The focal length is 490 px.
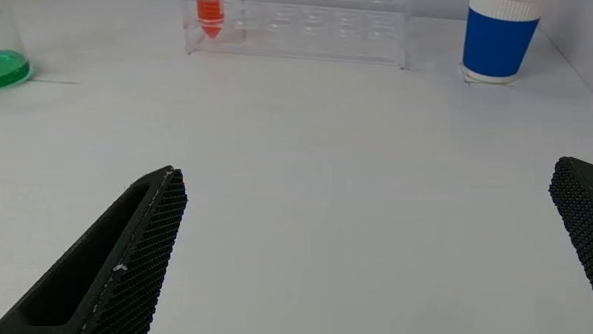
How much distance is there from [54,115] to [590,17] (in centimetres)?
53.6

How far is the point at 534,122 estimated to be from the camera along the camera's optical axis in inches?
17.02

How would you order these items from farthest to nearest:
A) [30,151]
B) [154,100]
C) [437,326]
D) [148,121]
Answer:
[154,100] > [148,121] > [30,151] > [437,326]

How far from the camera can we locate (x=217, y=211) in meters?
0.327

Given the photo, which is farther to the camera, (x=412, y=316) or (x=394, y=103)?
(x=394, y=103)

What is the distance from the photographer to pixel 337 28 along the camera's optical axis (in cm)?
53.5

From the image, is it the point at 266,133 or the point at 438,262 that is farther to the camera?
the point at 266,133

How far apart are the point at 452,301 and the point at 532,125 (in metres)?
0.237

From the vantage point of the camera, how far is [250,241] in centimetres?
30.3

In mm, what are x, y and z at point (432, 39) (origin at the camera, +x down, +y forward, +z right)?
(-154, 593, 166)

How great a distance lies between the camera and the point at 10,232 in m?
0.308

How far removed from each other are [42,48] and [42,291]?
52.7cm

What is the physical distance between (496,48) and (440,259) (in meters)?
0.273

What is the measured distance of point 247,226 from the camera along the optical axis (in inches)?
12.39

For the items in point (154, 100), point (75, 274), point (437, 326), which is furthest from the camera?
point (154, 100)

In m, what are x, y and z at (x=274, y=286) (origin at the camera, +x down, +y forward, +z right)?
(0.068, 0.273, -0.012)

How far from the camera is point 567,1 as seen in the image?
563 mm

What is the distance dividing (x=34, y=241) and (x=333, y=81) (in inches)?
11.88

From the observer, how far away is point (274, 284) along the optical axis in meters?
0.275

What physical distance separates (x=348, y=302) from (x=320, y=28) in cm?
35.5

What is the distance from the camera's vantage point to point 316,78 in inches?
19.42

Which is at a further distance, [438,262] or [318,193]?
[318,193]

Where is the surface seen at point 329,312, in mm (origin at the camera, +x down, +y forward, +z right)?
(79, 258, 18)
